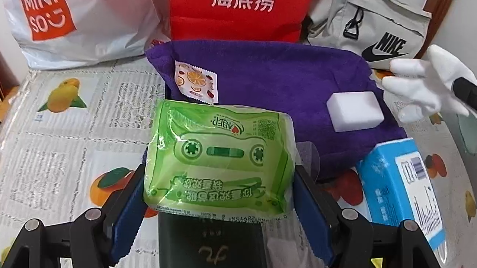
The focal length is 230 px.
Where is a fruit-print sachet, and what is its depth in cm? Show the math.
Location: (196, 81)
Opposite edges: (174, 76), (217, 90)
Size in the image = sqrt((217 - 174)^2 + (90 - 76)^2) = 45 px
True size ≈ 6.2 cm
Depth = focal length * true size / size in the image = 230 * 6.2 / 45 = 31.7 cm
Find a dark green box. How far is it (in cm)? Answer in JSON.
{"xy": [212, 264], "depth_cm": 13.2}
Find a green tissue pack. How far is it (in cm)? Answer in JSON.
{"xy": [219, 160], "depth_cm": 10.0}
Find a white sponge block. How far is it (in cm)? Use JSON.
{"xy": [356, 110], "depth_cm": 27.5}
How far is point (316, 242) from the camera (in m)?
0.071
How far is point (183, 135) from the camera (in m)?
0.104
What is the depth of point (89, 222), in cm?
6.6
